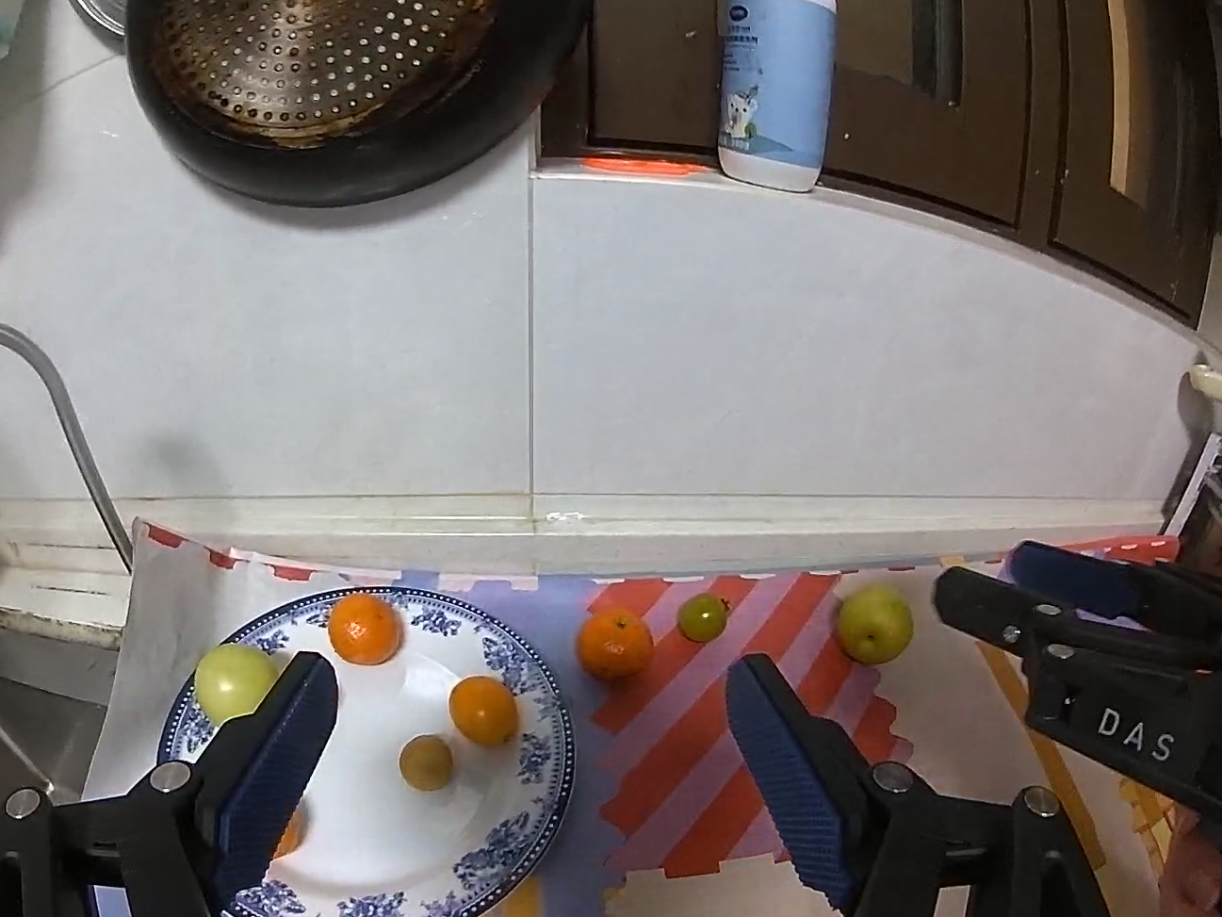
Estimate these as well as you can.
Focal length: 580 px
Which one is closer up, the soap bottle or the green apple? soap bottle
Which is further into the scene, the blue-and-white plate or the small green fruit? small green fruit
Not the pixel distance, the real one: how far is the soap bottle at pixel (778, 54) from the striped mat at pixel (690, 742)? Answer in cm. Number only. 36.0
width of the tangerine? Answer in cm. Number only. 4.2
